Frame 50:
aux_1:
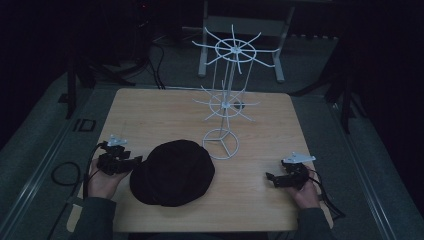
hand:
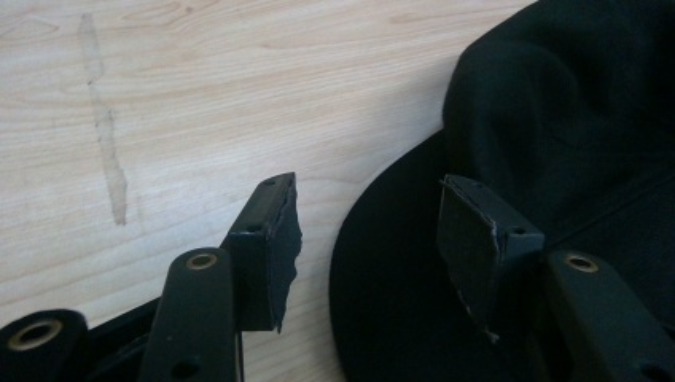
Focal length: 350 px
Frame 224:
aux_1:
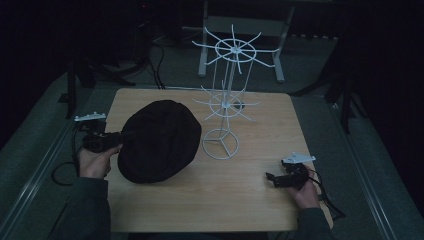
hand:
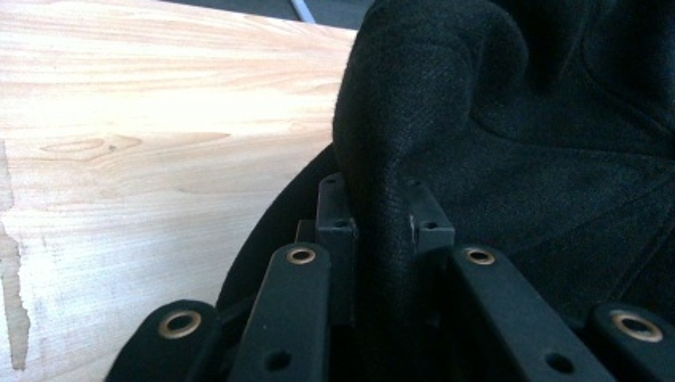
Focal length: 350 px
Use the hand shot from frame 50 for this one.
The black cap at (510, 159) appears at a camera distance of 6.4 inches.
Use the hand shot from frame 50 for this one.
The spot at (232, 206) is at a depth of 6.9 inches.
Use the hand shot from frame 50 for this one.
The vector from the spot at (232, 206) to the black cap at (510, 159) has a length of 5.4 inches.
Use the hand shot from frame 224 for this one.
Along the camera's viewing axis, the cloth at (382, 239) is 3.1 inches out.
